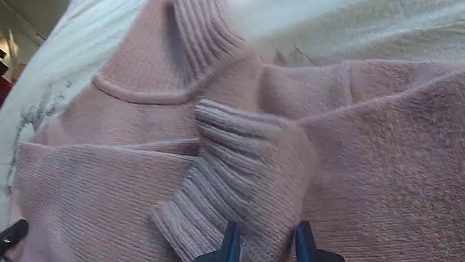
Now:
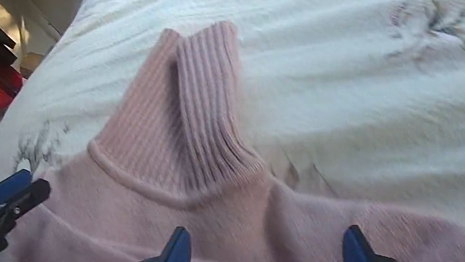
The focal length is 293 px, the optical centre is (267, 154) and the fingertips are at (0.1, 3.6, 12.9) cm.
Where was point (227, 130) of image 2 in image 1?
[220, 25]
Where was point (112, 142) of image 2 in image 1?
[115, 70]
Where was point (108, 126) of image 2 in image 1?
[111, 60]
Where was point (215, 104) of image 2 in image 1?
[208, 14]
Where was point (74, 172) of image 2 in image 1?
[79, 106]
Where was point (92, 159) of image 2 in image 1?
[97, 88]
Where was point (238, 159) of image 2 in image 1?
[231, 43]
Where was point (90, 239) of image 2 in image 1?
[93, 145]
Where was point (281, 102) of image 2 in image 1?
[264, 12]
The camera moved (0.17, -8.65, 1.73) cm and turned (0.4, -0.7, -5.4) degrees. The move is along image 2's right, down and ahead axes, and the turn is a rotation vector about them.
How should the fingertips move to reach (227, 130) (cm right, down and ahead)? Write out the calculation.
Match in image 1: (220, 25)
Lens distortion: too large to triangulate
Depth ≈ 20.1 cm
Right of the camera = (x − centre x) × depth / focal length = (227 − 267) × 20.1 / 293 = -2.7 cm
Down from the camera = (y − centre y) × depth / focal length = (130 − 154) × 20.1 / 293 = -1.6 cm
From the fingertips = (right, down, depth) − fingertips = (-2.7, -1.6, 20.1) − (0.1, 3.6, 12.9) = (-2.8, -5.2, 7.2) cm
Would the fingertips close on that exact spot? no
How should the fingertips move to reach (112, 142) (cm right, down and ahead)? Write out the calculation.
Match in image 1: (115, 70)
Lens distortion: too large to triangulate
Depth ≈ 24.6 cm
Right of the camera ≈ -14.5 cm
Down from the camera ≈ -1.1 cm
From the fingertips = (right, down, depth) − fingertips = (-14.5, -1.1, 24.6) − (0.1, 3.6, 12.9) = (-14.6, -4.7, 11.7) cm
Would the fingertips close on that exact spot? no
